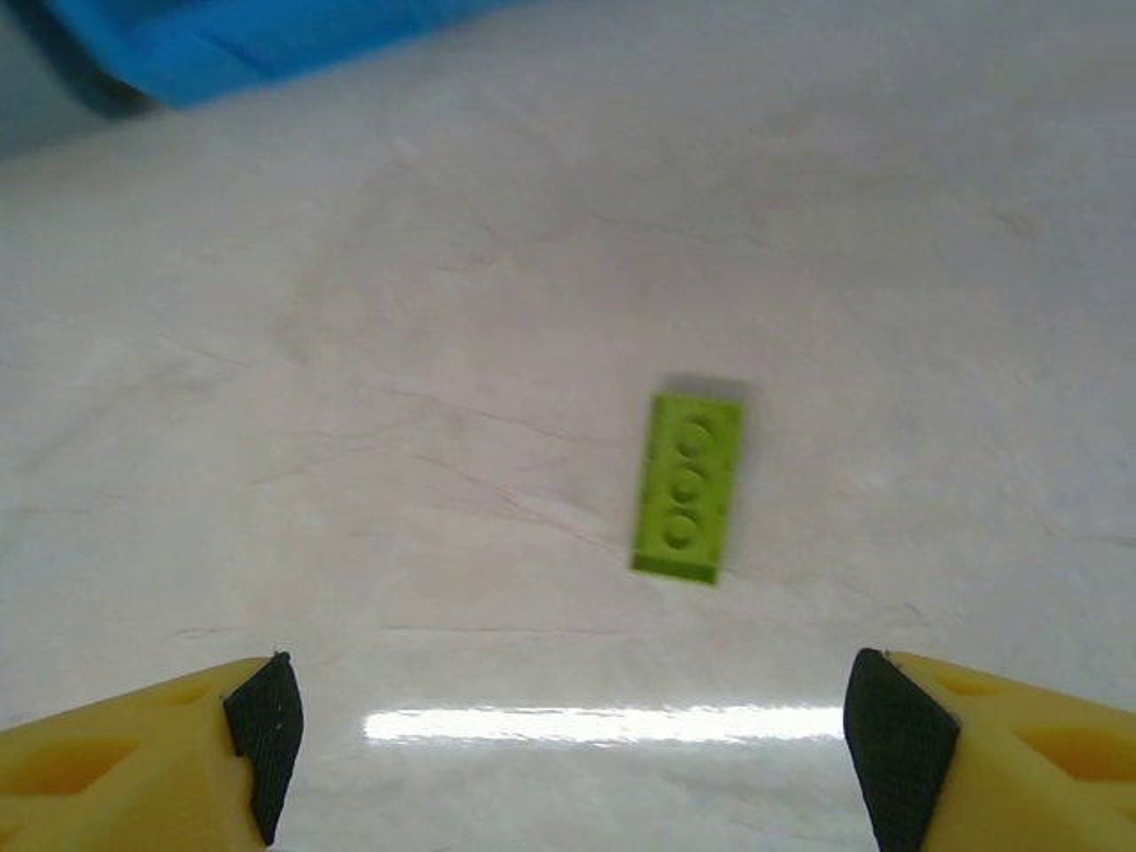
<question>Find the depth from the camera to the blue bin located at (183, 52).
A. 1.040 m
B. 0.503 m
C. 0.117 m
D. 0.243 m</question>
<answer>D</answer>
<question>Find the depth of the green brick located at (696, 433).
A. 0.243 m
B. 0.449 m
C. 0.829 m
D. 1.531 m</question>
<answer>A</answer>
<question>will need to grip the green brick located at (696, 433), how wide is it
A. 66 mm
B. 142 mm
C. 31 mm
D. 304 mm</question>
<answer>C</answer>
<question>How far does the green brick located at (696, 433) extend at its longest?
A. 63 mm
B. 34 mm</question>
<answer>A</answer>
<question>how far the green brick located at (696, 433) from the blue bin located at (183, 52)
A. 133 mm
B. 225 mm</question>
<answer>B</answer>
